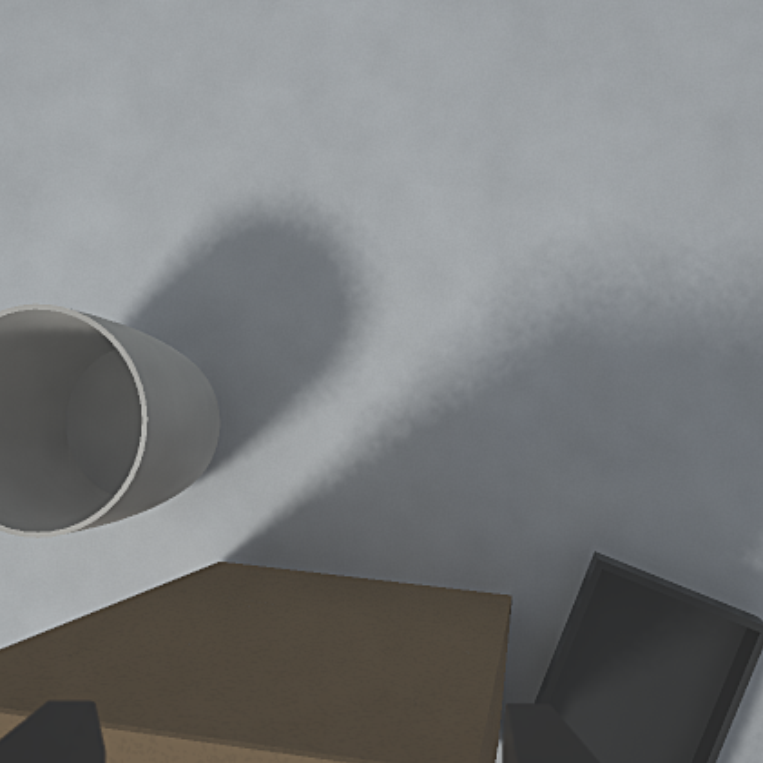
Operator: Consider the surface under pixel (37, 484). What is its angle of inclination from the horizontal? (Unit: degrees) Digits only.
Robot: 86
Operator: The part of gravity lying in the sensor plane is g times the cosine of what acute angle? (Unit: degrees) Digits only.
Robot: 80
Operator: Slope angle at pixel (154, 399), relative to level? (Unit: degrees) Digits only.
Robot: 90
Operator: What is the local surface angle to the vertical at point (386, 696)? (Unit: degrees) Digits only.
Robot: 0
